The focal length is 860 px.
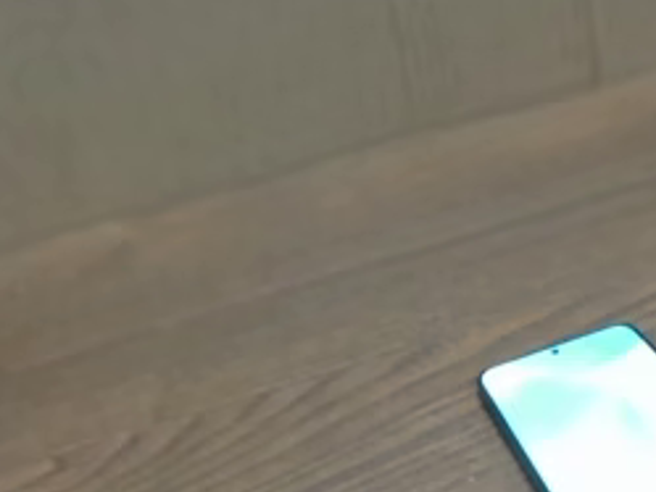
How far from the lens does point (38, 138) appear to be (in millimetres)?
582

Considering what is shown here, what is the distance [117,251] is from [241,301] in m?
0.130

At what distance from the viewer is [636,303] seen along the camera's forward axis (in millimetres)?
398

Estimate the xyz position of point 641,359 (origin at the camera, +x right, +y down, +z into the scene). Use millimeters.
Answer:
(130, 47, 350)

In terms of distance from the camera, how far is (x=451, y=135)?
2.019ft

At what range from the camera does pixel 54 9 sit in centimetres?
54.9

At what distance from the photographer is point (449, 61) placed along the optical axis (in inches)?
24.10

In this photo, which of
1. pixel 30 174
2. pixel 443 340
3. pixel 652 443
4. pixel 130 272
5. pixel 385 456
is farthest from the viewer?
pixel 30 174

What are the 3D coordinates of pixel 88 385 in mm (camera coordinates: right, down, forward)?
(-122, 71, 445)

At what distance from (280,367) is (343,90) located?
0.834 feet

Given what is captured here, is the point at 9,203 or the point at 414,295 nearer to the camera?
the point at 414,295

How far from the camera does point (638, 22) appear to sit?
24.65 inches

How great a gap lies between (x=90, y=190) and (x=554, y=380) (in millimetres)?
373

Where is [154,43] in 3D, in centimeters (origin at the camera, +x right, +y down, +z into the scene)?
(-11.4, -13.3, 57.0)

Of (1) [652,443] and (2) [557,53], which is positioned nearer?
(1) [652,443]

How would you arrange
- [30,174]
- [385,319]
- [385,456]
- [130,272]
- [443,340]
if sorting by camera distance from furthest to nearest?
1. [30,174]
2. [130,272]
3. [385,319]
4. [443,340]
5. [385,456]

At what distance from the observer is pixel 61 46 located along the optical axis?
56.0 cm

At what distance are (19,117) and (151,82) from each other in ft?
0.289

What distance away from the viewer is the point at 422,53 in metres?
0.606

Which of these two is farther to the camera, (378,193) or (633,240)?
(378,193)

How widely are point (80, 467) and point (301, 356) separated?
0.370ft

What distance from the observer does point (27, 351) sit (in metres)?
0.488

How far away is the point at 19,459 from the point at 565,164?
0.354 metres
